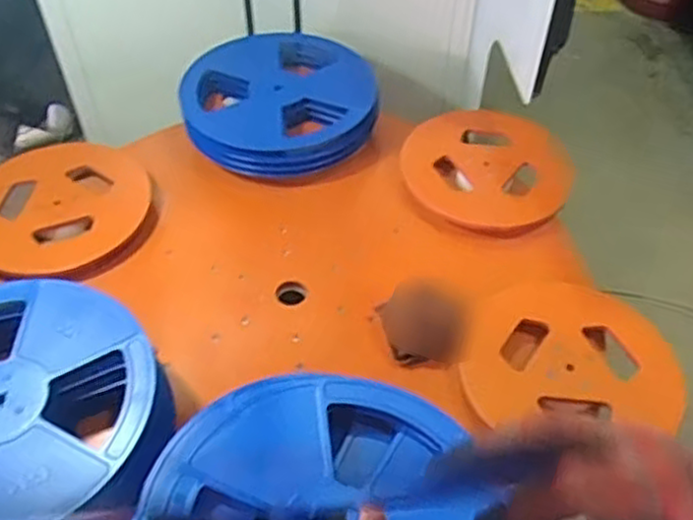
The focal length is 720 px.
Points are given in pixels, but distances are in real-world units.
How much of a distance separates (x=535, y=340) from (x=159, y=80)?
84.3cm

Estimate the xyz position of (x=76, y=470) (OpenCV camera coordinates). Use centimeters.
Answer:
(-26.6, 20.7, 70.4)

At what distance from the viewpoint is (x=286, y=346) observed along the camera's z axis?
3.093 feet

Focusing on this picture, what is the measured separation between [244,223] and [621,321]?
550mm

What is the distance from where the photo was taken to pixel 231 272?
1025 millimetres

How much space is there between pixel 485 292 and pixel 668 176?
1.081 m

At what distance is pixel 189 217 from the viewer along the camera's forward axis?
109.2 centimetres

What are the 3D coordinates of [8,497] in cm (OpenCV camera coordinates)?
(-32.6, 22.9, 69.0)

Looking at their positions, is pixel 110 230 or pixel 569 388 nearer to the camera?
pixel 569 388

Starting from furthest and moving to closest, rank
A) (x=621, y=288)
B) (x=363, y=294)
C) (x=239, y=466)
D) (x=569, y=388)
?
1. (x=621, y=288)
2. (x=363, y=294)
3. (x=569, y=388)
4. (x=239, y=466)

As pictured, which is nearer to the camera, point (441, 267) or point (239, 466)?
point (239, 466)

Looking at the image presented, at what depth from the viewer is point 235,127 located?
1110mm

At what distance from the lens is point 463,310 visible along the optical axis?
3.146 ft

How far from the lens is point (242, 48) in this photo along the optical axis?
1.243 meters

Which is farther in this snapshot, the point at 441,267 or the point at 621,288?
the point at 621,288

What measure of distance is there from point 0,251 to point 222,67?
457mm

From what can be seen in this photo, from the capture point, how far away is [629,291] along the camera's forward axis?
1.597 metres

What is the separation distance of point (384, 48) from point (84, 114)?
0.591 meters

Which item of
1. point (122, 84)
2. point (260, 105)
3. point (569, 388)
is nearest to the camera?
point (569, 388)

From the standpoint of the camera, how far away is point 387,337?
937 mm

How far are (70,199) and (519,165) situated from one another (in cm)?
69.0

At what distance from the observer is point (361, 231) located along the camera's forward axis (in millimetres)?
1052

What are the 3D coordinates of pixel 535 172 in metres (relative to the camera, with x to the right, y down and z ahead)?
(0.295, -0.136, 1.114)
